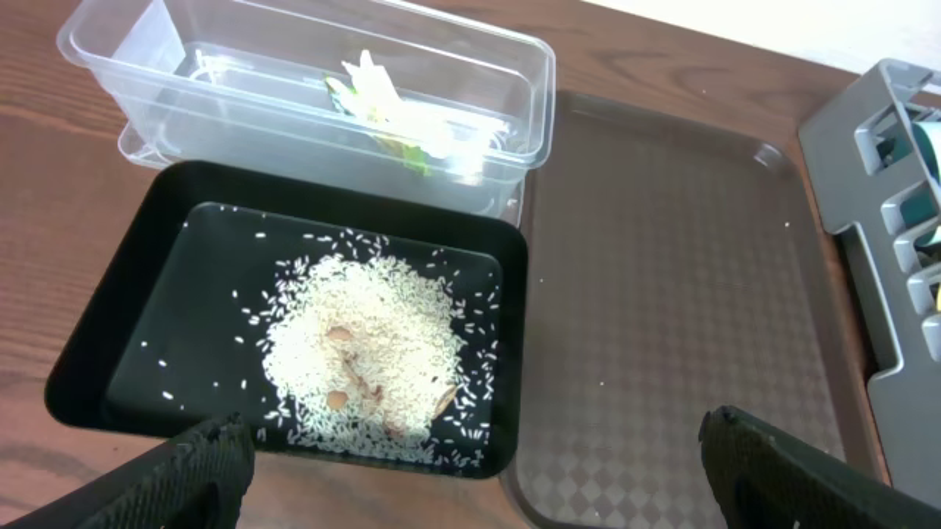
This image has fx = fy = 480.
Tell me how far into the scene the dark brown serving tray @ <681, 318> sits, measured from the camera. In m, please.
0.406 m.
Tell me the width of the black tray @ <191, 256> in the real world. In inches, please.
About 7.3 in, judging by the image.
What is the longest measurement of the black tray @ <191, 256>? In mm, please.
272 mm end to end.
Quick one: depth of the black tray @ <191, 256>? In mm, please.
The depth is 348 mm.
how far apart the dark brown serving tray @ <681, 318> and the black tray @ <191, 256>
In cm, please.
roughly 39.1 cm
